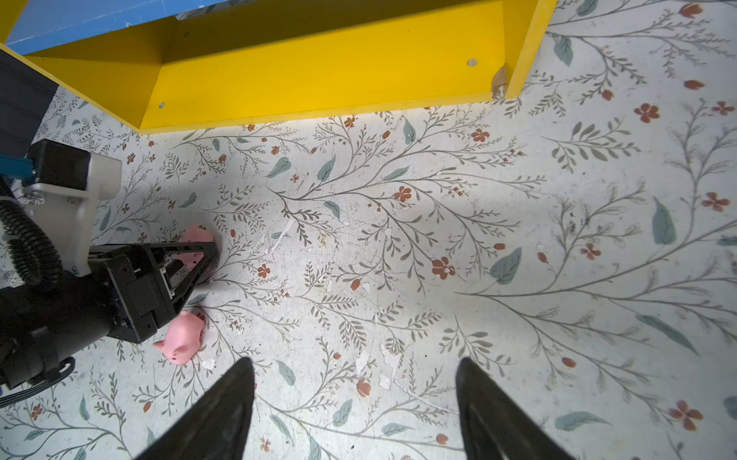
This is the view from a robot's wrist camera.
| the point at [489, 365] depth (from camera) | 7.7 inches |
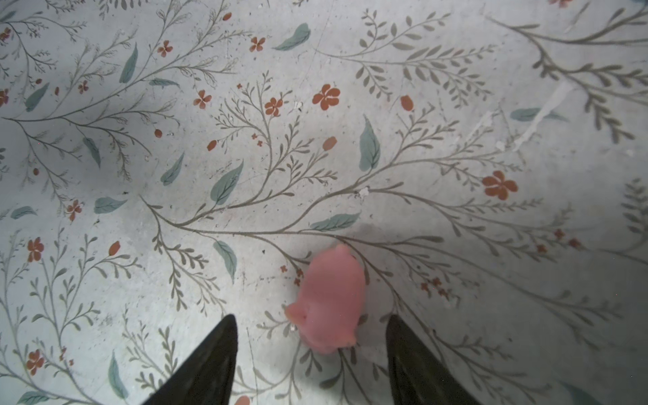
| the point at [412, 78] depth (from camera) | 5.2 inches |
